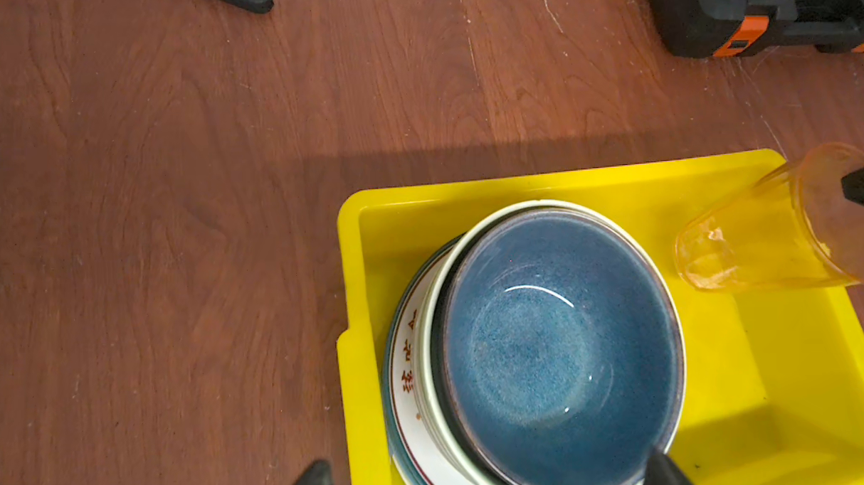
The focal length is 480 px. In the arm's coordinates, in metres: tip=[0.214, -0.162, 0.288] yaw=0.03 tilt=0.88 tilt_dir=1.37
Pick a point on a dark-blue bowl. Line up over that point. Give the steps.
Dark-blue bowl: pixel (554, 359)
Where the gripper would land: (389, 438)
Offset right in the image ≈ 0.098 m
Offset up in the image ≈ 0.043 m
Image right, in the arm's axes = (cos(yaw), sin(yaw)) = (cos(0.03), sin(0.03)) = (1.000, 0.030)
Image up, in the arm's axes = (-sin(yaw), cos(yaw)) = (-0.030, 1.000)
Move = offset right × image right + offset up × image up = 0.098 × (1.000, 0.030) + 0.043 × (-0.030, 1.000) = (0.097, 0.046) m
Goal = tip + move = (0.214, -0.162) + (0.097, 0.046) = (0.311, -0.116) m
Distance to move = √(0.097² + 0.046²) = 0.107 m
Lined up already (within 0.02 m)? 0.107 ≥ 0.02, so no
